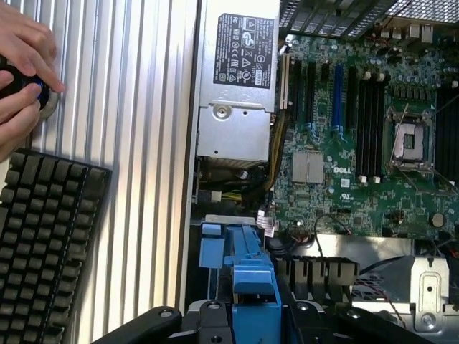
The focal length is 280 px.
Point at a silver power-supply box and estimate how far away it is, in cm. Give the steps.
Pixel: (239, 29)
Edges: (201, 79), (274, 81)
Size in the image = √((274 - 201)² + (81 - 79)²) = 73 px
True size ≈ 6.4 cm
Distance = focal length · true size / size in the image = 280 · 6.4 / 73 = 24.5 cm
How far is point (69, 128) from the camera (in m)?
0.393
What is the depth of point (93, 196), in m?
0.367
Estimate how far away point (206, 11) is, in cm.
24.5
